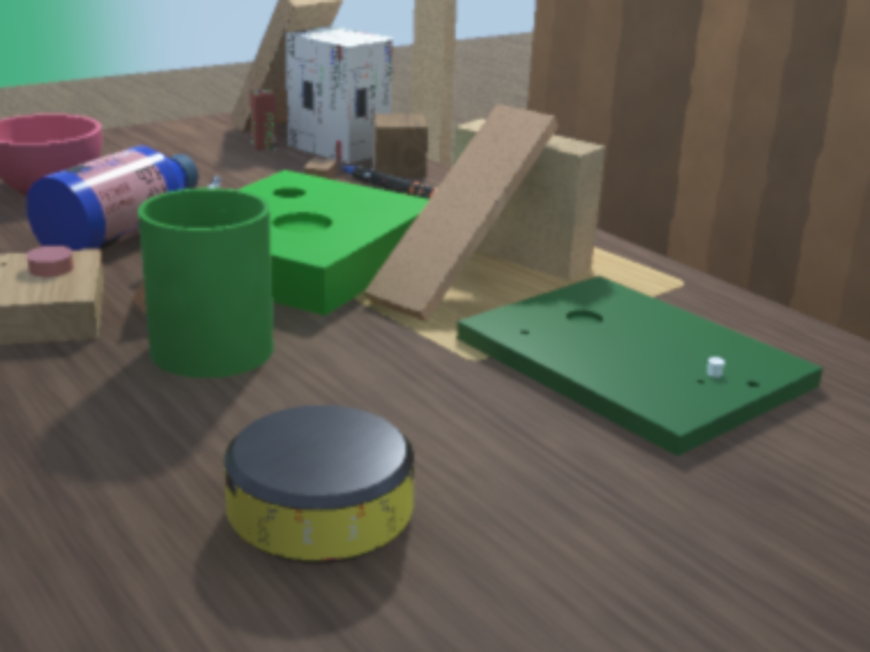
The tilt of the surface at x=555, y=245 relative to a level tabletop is 90°.
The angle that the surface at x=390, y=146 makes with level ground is 90°.
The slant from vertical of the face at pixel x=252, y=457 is 90°.
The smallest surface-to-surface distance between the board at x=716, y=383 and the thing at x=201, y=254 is 4.4 in.
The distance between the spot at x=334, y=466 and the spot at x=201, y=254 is 6.7 in.
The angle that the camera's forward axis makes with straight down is 65°.
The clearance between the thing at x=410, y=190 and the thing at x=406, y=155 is 0.3 in.
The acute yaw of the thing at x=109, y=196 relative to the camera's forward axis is 27°.
